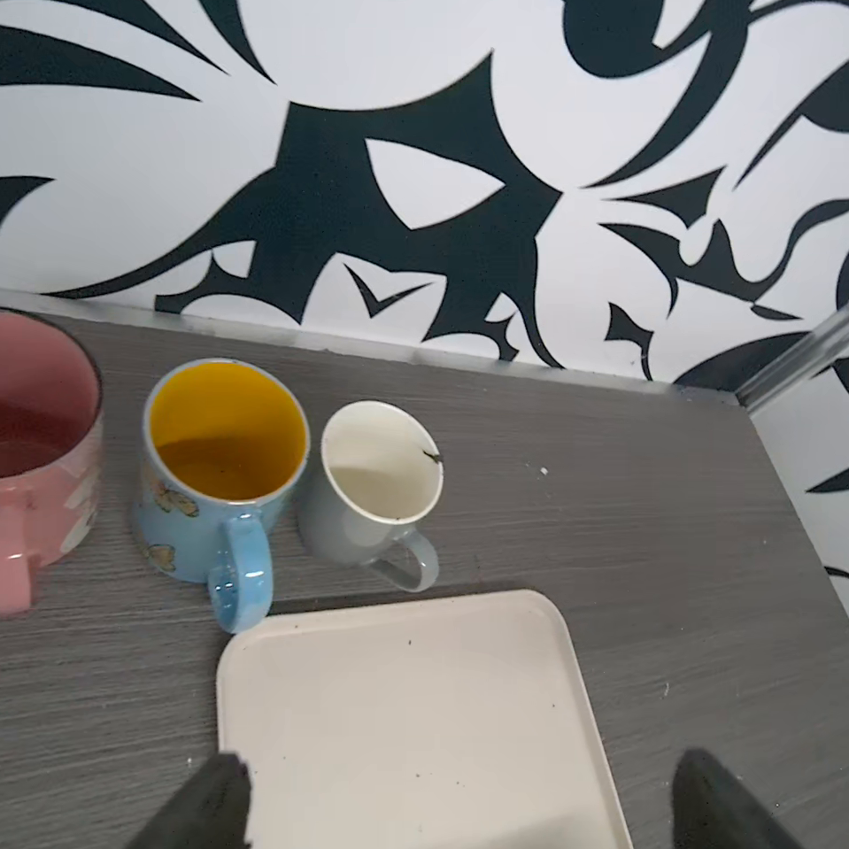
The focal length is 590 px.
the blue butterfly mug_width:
0.072 meters
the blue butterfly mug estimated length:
0.128 meters
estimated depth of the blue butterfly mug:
0.359 meters
